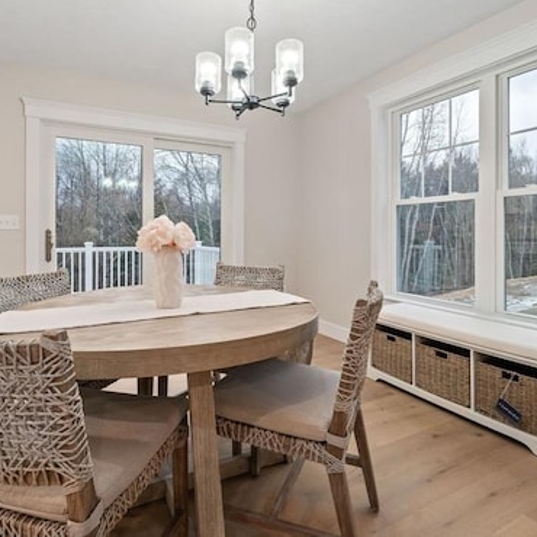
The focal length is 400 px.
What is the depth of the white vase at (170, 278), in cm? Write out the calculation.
Edges: (168, 248), (168, 308)
Actual size ≈ 25.1 cm
Apparent size = 308 - 248 = 60 px
Depth = focal length * actual size / apparent size = 400 * 25.1 / 60 = 167.3 cm
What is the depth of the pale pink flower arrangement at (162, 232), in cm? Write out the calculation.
Edges: (137, 234), (195, 235)
Actual size ≈ 23.0 cm
Apparent size = sqrt((195 - 137)^2 + (235 - 234)^2) = 58 px
Depth = focal length * actual size / apparent size = 400 * 23.0 / 58 = 158.6 cm
